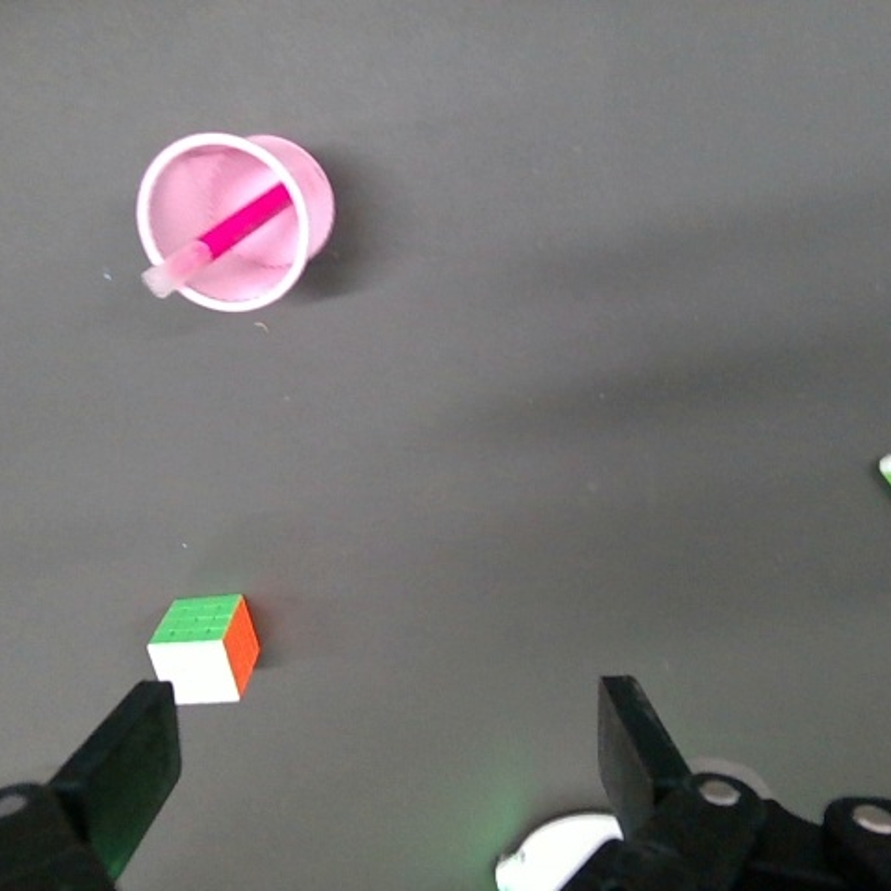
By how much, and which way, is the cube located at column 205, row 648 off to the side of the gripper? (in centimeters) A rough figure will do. left by 17 centimeters
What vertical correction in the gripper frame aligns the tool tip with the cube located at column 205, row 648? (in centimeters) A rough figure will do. down by 12 centimeters
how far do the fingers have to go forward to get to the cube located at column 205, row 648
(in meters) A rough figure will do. approximately 0.37 meters
